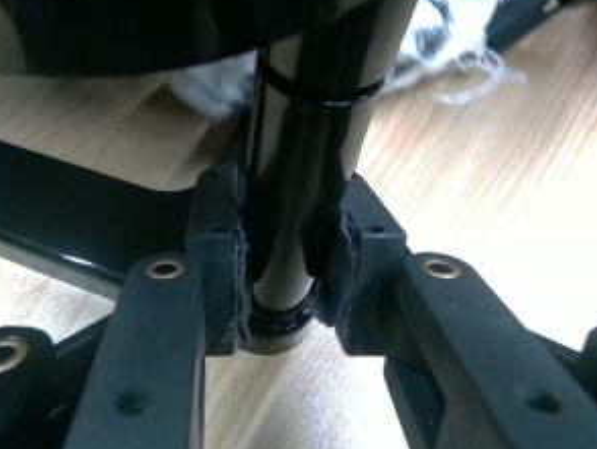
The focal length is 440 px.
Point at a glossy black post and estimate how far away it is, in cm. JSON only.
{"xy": [325, 66], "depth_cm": 5.7}
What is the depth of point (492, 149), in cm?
15.3
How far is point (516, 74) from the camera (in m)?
0.18
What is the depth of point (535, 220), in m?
0.14
